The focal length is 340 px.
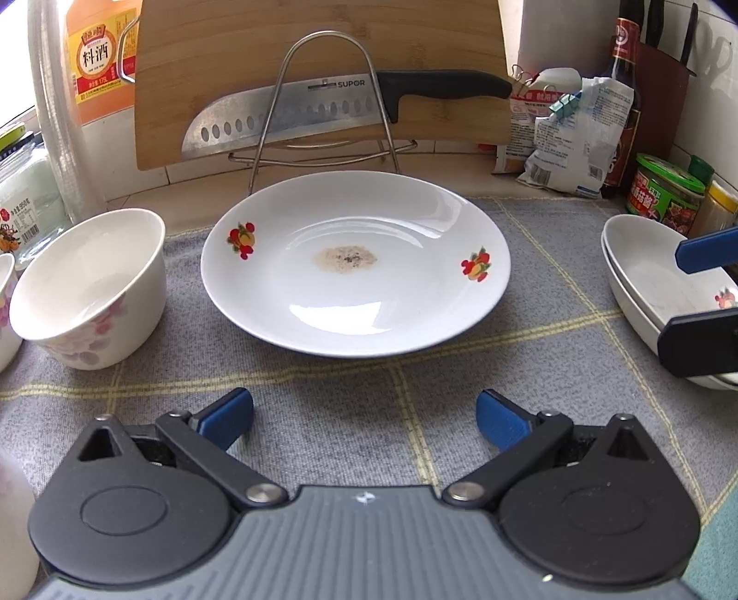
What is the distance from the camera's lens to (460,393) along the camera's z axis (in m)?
0.154

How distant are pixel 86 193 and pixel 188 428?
34.1 cm

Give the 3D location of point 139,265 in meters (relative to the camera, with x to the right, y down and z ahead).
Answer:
(-0.143, -0.026, 0.182)

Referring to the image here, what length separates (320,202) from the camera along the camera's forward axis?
0.806 ft

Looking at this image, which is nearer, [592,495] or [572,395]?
[592,495]

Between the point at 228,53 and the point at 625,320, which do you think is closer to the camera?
the point at 625,320

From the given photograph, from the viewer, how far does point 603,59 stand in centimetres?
29.2

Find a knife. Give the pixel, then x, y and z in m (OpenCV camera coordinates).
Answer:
(341,104), at (-0.020, -0.162, 0.242)

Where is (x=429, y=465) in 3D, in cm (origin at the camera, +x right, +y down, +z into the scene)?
(2.6, 6.6, 12.9)

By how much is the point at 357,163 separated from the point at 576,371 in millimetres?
292

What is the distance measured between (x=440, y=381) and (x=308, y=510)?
115 mm

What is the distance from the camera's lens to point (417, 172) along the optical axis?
13.32 inches

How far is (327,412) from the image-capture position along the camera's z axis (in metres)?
0.147

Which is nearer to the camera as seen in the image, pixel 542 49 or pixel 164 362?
pixel 164 362

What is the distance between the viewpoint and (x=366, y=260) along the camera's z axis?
0.712 ft

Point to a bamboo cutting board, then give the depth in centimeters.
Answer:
(318, 50), 22.2 centimeters

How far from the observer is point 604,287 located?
0.700 ft

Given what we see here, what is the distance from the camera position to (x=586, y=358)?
0.550 ft

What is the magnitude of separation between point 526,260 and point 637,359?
110 millimetres
